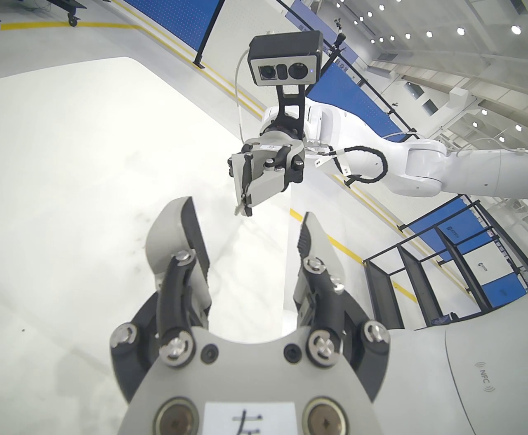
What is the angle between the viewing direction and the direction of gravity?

approx. 54°

